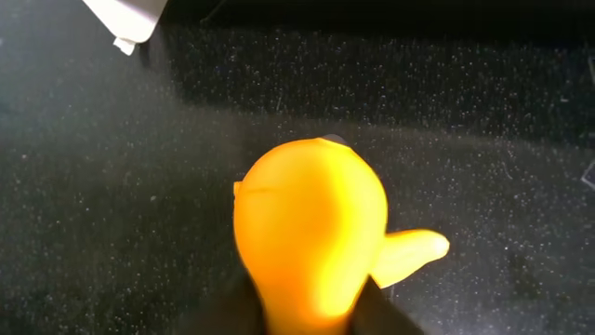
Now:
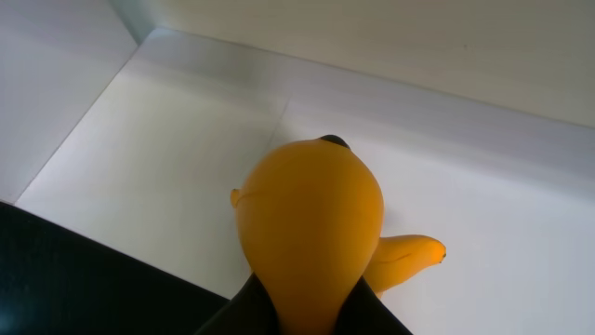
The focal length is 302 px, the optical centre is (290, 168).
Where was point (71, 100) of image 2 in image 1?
out of view
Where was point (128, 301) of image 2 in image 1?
out of view
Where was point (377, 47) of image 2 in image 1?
out of view
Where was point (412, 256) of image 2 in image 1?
moved
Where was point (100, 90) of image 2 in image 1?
out of view
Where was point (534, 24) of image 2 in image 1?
out of view
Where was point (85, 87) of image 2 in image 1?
out of view
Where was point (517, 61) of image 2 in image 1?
out of view
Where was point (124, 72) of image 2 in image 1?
out of view
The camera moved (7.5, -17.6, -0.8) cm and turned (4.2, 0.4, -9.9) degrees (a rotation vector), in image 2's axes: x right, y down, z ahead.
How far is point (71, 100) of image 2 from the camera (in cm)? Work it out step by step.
In image 1: out of view, so can't triangulate
Depth by eye ≈ 23.9 cm
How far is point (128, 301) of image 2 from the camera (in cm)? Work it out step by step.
In image 1: out of view, so can't triangulate
Depth by eye ≈ 18.4 cm
